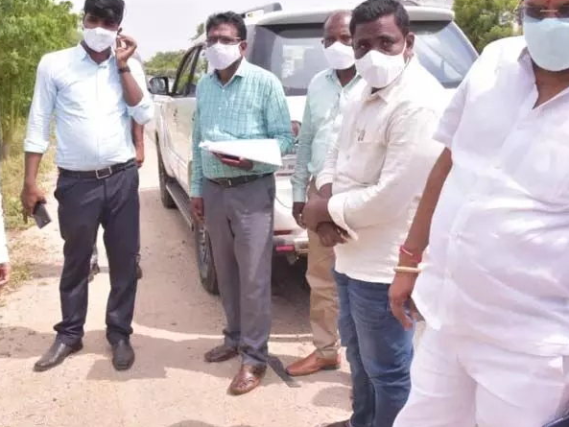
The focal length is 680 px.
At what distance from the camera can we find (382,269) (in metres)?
2.64

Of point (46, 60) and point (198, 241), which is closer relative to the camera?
point (46, 60)

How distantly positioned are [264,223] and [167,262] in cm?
251

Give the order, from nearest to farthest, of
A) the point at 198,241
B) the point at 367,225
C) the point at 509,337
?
the point at 509,337
the point at 367,225
the point at 198,241

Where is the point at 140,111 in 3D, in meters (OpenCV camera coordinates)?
(-0.87, -0.61, 4.07)

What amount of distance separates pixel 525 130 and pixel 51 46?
883cm

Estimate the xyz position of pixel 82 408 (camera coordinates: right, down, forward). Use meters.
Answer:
(-1.06, 1.02, 3.56)

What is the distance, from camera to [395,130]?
2.55 m

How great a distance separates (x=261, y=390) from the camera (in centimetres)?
377

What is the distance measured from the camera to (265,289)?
3.86 m

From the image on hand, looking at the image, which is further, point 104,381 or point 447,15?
point 447,15

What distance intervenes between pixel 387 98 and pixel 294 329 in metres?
2.40

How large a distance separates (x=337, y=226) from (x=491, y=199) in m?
1.04

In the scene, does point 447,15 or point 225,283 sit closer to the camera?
point 225,283

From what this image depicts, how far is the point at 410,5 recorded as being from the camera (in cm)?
492

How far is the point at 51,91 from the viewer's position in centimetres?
388

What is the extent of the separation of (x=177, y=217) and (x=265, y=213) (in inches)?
164

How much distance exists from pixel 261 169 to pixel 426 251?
1.59 m

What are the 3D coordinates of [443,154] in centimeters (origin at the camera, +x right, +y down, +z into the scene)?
(49, -19, 214)

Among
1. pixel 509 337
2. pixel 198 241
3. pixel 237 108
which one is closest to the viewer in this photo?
pixel 509 337

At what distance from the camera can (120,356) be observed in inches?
160

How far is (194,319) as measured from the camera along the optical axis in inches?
190

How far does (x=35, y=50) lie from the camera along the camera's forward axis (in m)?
8.74
